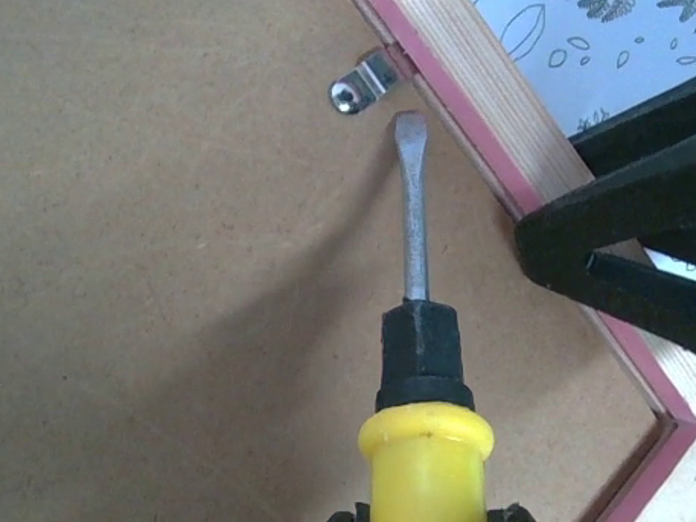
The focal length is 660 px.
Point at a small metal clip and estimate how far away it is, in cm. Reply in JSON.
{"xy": [361, 87], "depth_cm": 13.3}
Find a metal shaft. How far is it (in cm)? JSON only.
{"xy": [410, 122], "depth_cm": 13.6}
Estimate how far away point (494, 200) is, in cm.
14.7
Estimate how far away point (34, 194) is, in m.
0.109
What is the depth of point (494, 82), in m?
0.137
